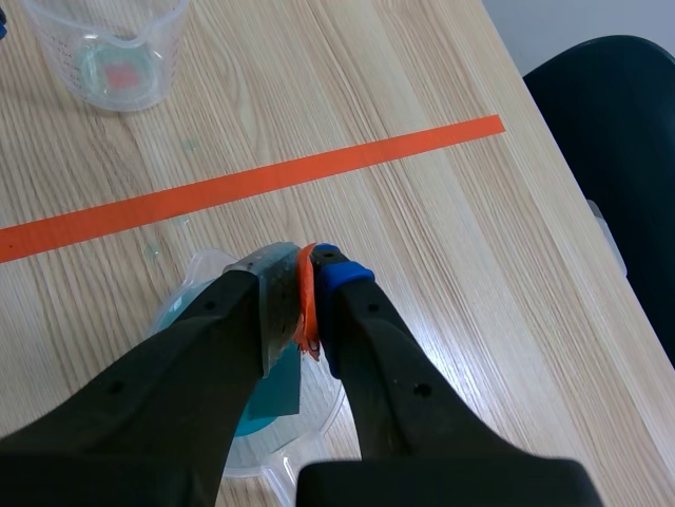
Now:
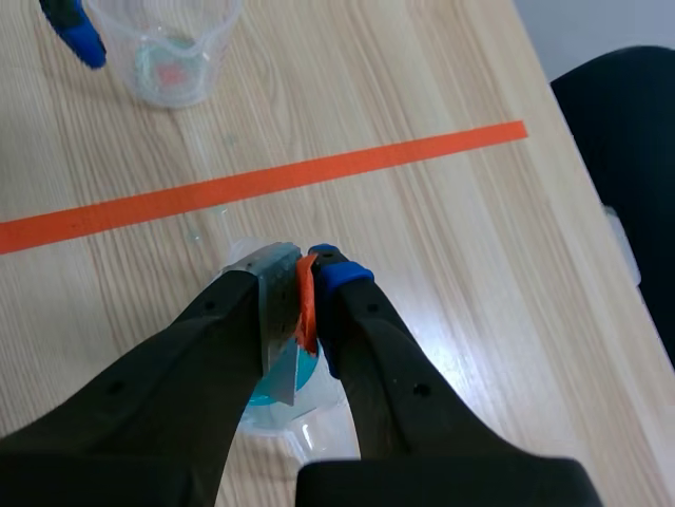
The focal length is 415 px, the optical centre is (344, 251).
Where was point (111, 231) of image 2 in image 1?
[56, 251]
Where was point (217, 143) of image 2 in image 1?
[176, 148]
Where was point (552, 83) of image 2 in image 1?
[524, 78]
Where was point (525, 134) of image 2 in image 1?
[502, 129]
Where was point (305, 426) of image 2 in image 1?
[285, 459]
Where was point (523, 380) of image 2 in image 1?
[521, 385]
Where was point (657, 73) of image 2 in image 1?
[628, 62]
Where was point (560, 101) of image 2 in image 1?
[534, 96]
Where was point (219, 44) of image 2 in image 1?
[169, 36]
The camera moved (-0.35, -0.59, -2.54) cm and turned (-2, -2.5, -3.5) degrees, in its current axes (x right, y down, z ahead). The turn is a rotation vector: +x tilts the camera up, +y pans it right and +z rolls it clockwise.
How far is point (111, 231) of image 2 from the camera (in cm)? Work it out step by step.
Same point in image 1: (56, 251)
Lens distortion: small
Corrected for the turn = (56, 251) rotated by (2, 2.5, 3.5) degrees = (83, 220)
Parallax in x = 83 - 111 = -28 px
Pixels from centre = 83 - 344 = -261 px
Depth = (focal length · move right - pixels from centre · move ahead) / parallax = (415 · (-0.35) - (-261) · (-2.54)) / (-28) = (-145.25 - 662.94) / (-28) = -808.19 / (-28) = 28.9 cm
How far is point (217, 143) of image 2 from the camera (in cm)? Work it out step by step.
Same point in image 1: (176, 148)
Lens distortion: small
Corrected for the turn = (176, 148) rotated by (2, 2.5, 3.5) degrees = (202, 125)
Parallax in y = 125 - 143 = -18 px
Pixels from centre = 125 - 251 = -126 px
Depth = (focal length · move down - pixels from centre · move ahead) / parallax = (415 · (-0.59) - (-126) · (-2.54)) / (-18) = (-244.85 - 320.04) / (-18) = -564.89 / (-18) = 31.4 cm
